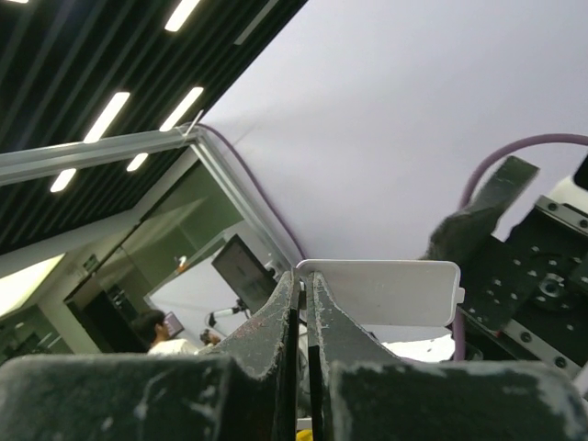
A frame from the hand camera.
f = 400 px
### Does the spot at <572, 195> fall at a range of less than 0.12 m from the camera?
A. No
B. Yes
A

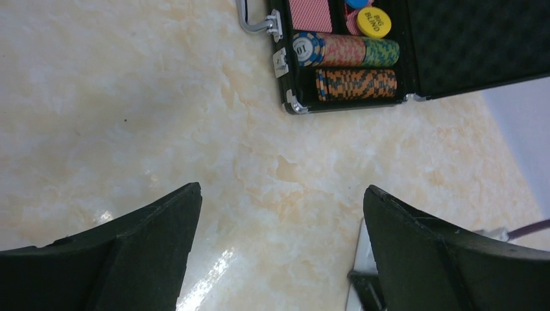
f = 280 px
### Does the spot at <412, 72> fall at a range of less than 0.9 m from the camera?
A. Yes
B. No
A

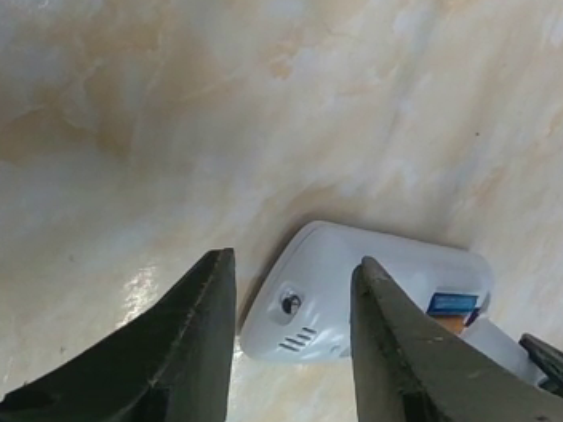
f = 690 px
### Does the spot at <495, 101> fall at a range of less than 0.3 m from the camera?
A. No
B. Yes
B

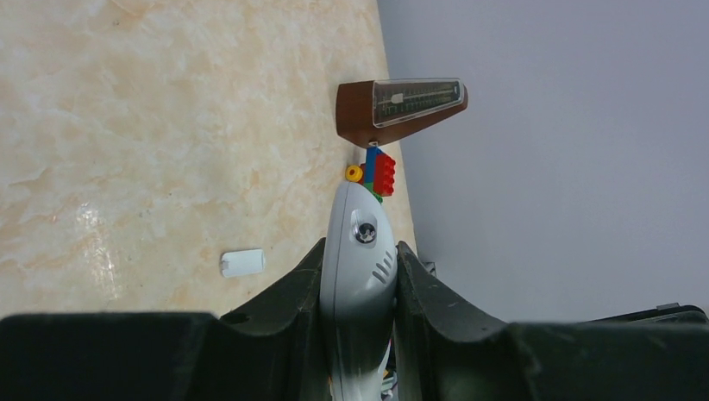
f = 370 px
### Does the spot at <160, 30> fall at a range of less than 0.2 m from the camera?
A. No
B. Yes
A

